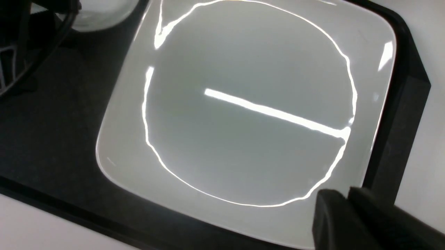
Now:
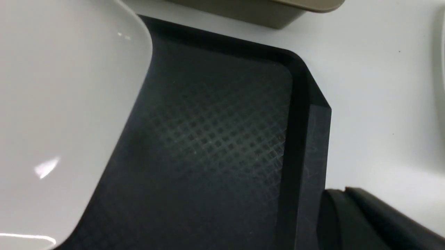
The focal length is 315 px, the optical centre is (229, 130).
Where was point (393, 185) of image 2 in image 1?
out of view
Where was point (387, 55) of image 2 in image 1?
out of view
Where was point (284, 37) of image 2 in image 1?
out of view
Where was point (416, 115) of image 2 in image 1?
out of view
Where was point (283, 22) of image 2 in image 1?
out of view
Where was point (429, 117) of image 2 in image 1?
out of view
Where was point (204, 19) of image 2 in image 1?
out of view
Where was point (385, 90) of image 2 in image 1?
out of view
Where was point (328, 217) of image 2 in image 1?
on the gripper
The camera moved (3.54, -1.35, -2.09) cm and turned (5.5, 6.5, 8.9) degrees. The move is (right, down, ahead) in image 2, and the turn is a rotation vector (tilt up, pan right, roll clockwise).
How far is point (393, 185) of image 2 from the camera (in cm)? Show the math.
Match in image 1: out of view, so can't triangulate
Estimated depth ~ 36.8 cm
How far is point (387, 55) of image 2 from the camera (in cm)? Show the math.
Match in image 1: out of view, so can't triangulate
Estimated depth ~ 41.2 cm
